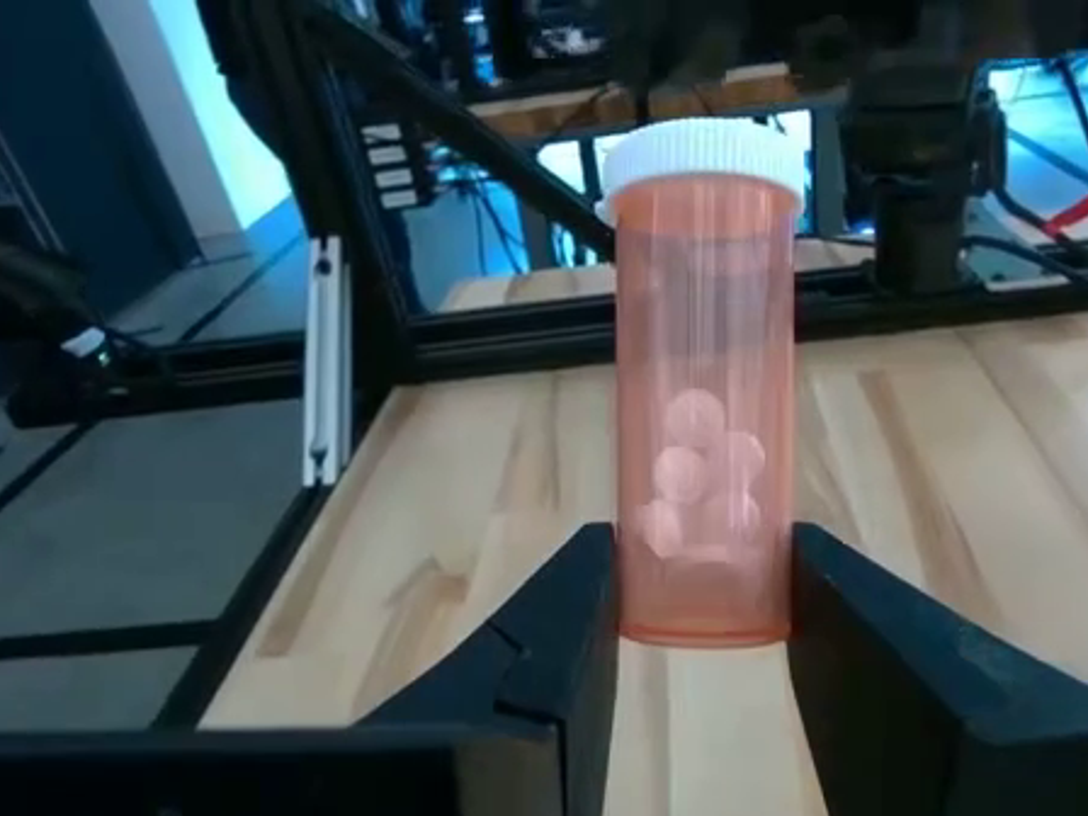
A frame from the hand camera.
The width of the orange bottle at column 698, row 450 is 2.2 centimetres.
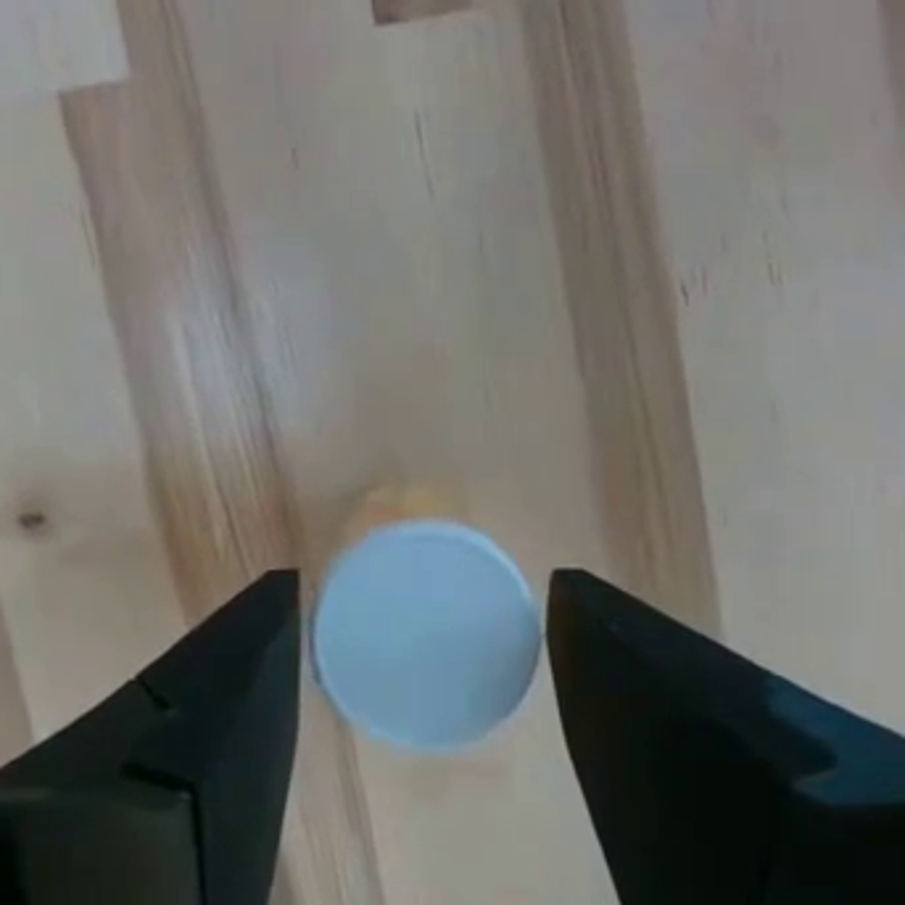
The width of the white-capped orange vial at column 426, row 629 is 2.7 centimetres.
